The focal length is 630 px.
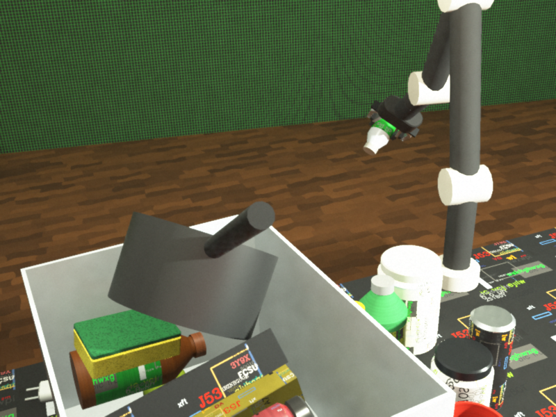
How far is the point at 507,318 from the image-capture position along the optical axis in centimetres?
76.3

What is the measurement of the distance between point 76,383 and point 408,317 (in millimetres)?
441

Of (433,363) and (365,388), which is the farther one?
(433,363)

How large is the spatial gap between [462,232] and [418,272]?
199 millimetres

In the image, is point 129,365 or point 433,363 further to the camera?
point 433,363

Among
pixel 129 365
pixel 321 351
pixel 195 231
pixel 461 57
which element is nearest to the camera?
pixel 195 231

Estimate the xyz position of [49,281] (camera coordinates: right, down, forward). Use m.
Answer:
(-0.271, 0.086, 0.754)

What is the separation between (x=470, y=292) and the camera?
3.443ft

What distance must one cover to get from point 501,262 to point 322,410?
510 millimetres

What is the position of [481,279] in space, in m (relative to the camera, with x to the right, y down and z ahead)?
(0.348, 0.121, 1.086)

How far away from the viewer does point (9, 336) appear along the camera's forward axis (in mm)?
2251

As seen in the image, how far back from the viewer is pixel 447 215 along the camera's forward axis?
1024 mm

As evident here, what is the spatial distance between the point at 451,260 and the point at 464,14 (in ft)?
1.27

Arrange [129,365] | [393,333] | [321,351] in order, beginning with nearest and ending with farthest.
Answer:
1. [129,365]
2. [321,351]
3. [393,333]

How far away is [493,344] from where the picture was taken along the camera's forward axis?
75.5cm

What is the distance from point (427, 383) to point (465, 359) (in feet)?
0.63

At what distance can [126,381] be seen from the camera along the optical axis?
72.8 centimetres

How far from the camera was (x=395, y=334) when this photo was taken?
2.714 ft

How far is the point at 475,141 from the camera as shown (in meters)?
0.97

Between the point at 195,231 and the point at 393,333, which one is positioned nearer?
the point at 195,231

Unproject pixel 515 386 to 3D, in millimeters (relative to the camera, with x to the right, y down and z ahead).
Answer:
(317, 238, 849)

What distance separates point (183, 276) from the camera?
627 millimetres

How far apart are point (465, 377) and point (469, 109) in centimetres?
42.1
